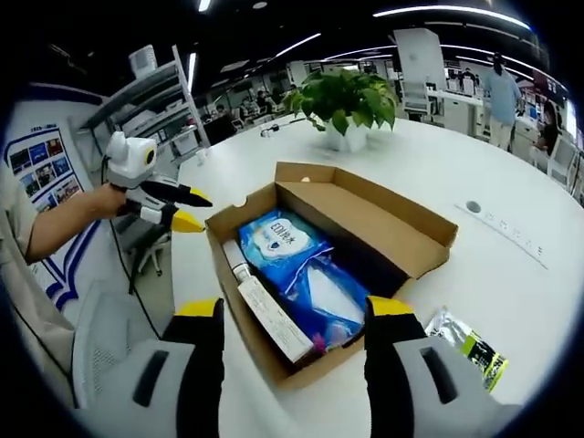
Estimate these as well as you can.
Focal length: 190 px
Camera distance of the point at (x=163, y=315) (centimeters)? I'd say 110.1 cm.
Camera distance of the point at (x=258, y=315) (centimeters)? I'd say 18.6 cm.
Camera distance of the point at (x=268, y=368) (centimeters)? I'd say 12.0 cm.
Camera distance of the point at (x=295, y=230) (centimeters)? I'd say 31.0 cm.
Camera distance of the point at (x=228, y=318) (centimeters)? I'd say 25.5 cm.
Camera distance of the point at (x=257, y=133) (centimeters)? I'd say 126.1 cm.
